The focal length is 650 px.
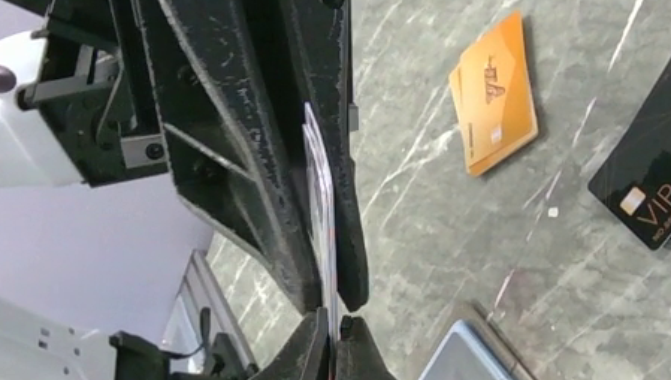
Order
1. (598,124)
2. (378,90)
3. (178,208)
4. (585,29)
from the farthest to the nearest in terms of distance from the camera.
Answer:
(178,208) → (378,90) → (585,29) → (598,124)

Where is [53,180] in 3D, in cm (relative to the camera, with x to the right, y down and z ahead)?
(-13.5, -0.4, 31.8)

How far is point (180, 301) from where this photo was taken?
859 mm

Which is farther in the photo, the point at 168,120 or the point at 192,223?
the point at 192,223

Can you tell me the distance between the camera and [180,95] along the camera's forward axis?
191 millimetres

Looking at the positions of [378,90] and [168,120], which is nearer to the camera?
[168,120]

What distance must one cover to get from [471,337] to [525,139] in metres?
0.11

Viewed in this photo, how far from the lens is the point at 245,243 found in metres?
0.18

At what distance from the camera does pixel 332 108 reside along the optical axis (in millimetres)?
165

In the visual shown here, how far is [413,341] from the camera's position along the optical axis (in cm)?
40.9

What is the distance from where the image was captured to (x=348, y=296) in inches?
6.17

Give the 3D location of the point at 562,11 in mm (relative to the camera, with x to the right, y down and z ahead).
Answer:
(130, -101, 373)

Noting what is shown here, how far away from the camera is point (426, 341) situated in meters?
0.40

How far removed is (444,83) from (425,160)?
0.186 feet

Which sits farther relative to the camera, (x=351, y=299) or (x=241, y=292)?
(x=241, y=292)

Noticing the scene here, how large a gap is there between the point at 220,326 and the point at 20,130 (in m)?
0.46

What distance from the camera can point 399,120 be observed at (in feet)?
1.64

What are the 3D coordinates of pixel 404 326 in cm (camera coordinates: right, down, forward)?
(4.6, 9.0, 42.2)

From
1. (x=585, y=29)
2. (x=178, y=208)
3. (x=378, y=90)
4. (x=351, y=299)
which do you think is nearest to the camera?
(x=351, y=299)

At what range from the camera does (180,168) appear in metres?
0.20

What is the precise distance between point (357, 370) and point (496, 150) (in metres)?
0.29

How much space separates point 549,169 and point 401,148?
0.15 metres

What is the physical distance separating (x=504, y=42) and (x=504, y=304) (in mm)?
160
